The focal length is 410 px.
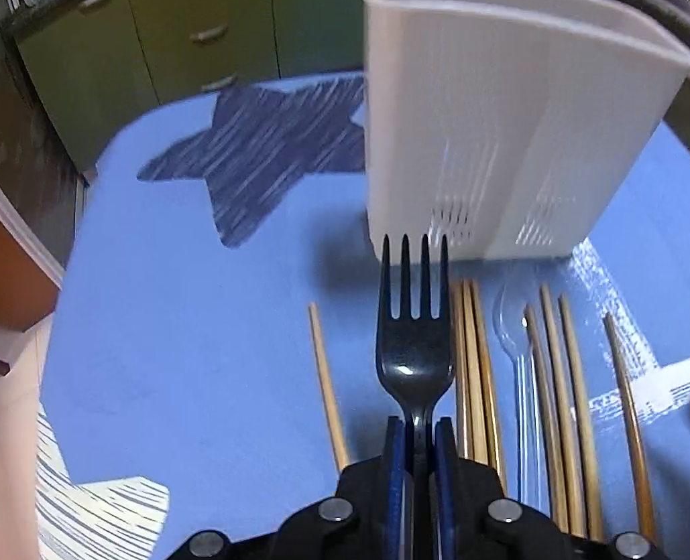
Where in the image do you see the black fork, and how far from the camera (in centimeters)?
(414, 352), 11.7 centimeters

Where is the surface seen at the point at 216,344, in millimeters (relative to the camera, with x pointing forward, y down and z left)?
(226, 35, 74)

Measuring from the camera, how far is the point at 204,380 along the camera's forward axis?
214 mm

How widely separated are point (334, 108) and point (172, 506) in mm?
322

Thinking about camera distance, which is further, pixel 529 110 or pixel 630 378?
pixel 630 378

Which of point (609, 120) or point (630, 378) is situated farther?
point (630, 378)

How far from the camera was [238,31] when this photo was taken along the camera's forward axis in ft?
4.152

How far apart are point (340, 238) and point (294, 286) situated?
4.4cm

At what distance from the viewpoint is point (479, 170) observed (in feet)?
0.584

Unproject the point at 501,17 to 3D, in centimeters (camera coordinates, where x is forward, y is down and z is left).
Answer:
(11.2, -9.1, -4.7)

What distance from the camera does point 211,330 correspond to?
0.758 feet

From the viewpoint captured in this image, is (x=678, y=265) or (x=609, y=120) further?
(x=678, y=265)

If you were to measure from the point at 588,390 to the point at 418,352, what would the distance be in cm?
14.2

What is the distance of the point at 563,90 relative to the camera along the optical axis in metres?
0.136

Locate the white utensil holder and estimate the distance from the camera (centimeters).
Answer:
(507, 118), 15.1 centimeters

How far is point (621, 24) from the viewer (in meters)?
0.147

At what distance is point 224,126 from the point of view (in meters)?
0.343

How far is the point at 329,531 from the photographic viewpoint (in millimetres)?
65

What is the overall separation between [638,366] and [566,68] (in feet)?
0.587

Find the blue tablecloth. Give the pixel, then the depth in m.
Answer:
(186, 360), 0.222 m
